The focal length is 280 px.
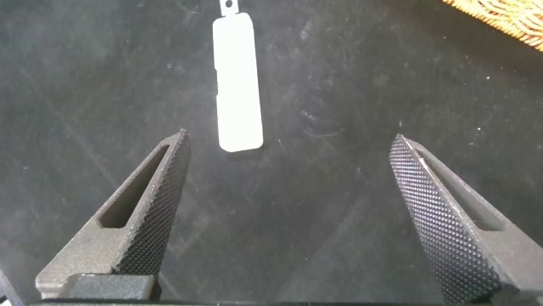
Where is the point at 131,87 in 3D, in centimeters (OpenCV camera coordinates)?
(-14.2, -6.9, 28.0)

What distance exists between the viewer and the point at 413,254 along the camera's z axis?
0.656 feet

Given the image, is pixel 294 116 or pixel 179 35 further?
pixel 179 35

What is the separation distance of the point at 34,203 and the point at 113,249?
0.969ft

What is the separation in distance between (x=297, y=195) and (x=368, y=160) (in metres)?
0.063

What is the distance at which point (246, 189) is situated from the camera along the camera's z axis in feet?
0.773

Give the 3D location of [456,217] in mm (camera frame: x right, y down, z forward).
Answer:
(56, 18, 82)

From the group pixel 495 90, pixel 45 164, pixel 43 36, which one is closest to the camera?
pixel 495 90

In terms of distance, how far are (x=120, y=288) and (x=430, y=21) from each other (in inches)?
10.73

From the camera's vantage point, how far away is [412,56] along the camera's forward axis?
22.4cm

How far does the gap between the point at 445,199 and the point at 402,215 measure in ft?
0.425

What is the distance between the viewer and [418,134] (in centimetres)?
21.3

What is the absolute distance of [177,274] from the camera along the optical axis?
9.32 inches

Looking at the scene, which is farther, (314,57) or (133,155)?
(133,155)

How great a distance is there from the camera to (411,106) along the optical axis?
218 mm

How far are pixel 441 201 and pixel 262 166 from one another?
15.9cm

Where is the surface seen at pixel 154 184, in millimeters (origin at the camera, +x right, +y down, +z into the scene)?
(-39, 10, 94)

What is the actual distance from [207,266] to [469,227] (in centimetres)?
20.3

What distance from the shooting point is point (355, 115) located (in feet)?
0.742

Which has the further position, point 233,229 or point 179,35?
point 179,35

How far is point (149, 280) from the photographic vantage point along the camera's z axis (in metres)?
0.065

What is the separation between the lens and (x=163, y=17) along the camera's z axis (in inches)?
11.26

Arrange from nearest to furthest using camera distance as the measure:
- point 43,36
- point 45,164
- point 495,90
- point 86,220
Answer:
1. point 495,90
2. point 86,220
3. point 45,164
4. point 43,36
